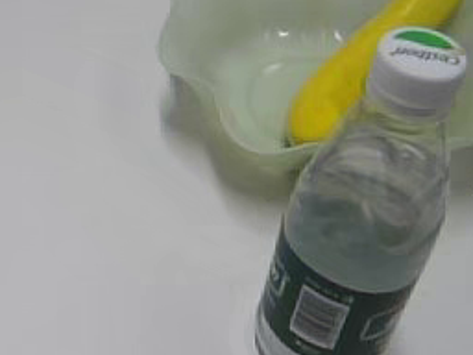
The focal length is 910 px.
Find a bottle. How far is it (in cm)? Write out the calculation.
Position in the image: (364, 217)
Opposite edges: (298, 179), (434, 236)
Apparent size = sqrt((434 - 298)**2 + (236 - 179)**2) = 147 px
Real size ~ 5.5 cm
Distance from the camera = focal length * real size / apparent size = 910 * 5.5 / 147 = 34.0 cm
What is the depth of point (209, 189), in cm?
49.9
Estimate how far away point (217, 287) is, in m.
0.452
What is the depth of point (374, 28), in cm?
53.8
